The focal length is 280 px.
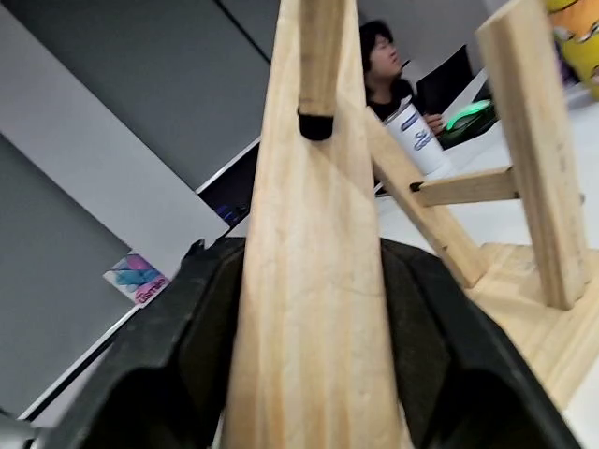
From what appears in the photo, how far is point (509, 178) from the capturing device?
7.56 inches

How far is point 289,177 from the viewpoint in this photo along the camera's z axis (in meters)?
0.087

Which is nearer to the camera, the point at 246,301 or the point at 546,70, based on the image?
the point at 246,301

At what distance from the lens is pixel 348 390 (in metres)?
0.067

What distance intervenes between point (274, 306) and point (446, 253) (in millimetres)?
265

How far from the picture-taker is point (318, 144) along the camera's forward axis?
3.58 inches

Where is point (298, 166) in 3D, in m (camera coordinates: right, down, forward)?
(-0.002, -0.022, 0.088)

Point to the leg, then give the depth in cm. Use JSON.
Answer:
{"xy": [314, 282], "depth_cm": 7.5}

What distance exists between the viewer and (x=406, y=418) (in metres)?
0.069

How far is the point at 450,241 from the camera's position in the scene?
0.289m

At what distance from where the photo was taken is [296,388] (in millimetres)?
67

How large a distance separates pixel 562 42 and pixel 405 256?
1.850 feet

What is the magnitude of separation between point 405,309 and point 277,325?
3.2 centimetres

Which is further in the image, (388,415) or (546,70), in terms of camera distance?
(546,70)

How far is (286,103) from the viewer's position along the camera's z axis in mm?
99

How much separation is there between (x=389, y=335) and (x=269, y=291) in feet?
0.109

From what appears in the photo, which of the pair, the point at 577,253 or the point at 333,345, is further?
the point at 577,253

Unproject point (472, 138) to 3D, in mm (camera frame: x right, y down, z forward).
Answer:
(400, -236, 674)
